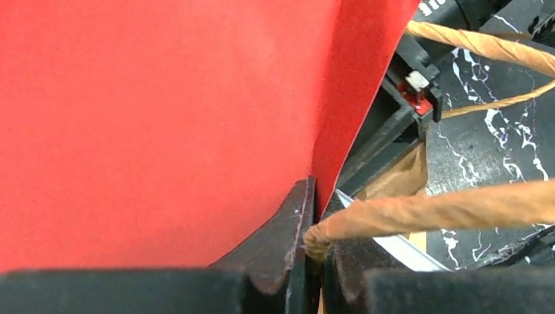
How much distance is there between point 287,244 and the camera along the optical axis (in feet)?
0.295

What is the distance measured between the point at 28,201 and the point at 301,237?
5.53 inches

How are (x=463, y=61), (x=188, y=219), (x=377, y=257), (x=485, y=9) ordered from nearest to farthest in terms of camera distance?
(x=377, y=257) → (x=188, y=219) → (x=485, y=9) → (x=463, y=61)

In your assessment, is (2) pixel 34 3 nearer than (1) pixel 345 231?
No

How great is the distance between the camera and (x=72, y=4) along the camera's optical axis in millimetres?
185

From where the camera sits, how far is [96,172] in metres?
0.182

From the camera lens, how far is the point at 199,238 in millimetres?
168

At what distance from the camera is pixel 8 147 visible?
0.189 metres

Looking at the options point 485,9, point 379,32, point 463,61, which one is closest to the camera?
point 379,32

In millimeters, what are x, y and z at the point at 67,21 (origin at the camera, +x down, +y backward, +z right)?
(-57, -185, -87)

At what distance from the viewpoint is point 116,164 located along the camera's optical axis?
180 millimetres

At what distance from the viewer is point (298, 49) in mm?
162

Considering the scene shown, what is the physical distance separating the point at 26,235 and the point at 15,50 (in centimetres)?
7.7

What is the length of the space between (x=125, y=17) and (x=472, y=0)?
16.3 cm

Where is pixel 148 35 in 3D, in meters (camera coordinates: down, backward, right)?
(-0.050, -0.179, -0.052)

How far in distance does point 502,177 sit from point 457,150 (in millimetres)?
46

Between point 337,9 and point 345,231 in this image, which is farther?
point 337,9

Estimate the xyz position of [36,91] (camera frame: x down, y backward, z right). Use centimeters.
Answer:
(-2.8, -18.8, -10.0)

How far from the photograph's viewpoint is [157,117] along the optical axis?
177mm

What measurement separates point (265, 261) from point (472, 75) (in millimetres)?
317

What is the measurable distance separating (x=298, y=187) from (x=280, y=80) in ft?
0.155

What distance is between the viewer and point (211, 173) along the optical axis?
0.168 m

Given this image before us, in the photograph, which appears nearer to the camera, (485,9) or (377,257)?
(377,257)
